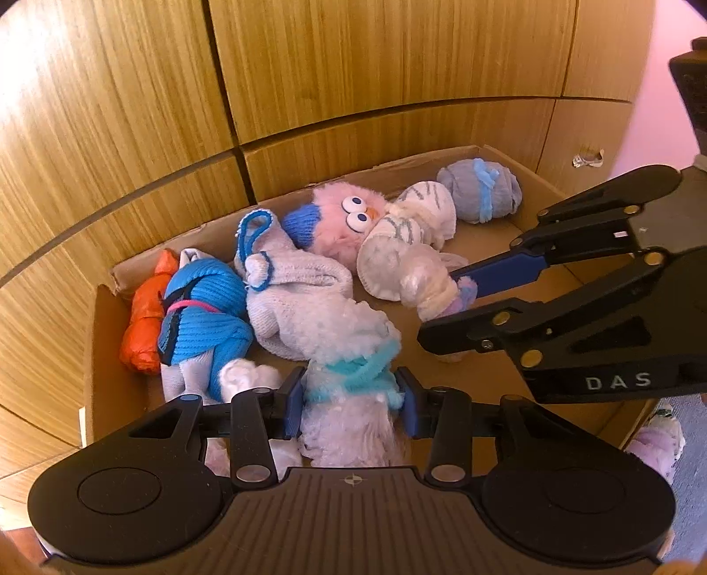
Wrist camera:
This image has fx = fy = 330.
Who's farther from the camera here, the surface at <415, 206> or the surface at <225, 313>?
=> surface at <415, 206>
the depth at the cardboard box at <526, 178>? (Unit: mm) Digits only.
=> 204
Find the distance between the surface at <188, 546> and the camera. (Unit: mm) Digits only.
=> 38
